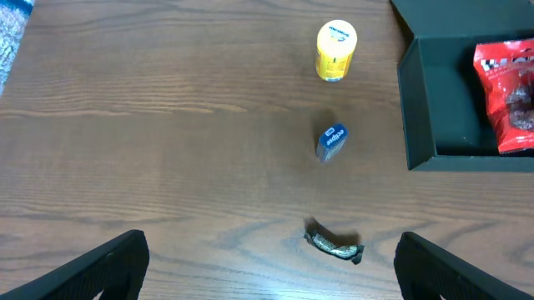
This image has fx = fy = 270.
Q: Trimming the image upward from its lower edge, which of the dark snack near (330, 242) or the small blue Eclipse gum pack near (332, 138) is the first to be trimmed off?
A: the dark snack
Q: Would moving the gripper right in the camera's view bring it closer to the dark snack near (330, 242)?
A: yes
